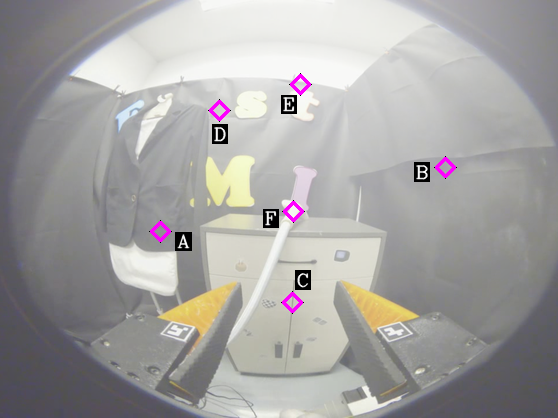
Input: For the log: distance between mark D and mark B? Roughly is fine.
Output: About 122 centimetres.
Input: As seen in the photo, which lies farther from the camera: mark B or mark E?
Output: That's mark E.
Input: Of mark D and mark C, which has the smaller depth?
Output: I'd say mark C.
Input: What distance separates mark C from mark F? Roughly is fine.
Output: I'd say 32 centimetres.
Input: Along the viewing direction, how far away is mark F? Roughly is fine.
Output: 53 centimetres or so.
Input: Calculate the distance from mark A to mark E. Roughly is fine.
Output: About 125 centimetres.
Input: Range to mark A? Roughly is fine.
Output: Maybe 50 centimetres.
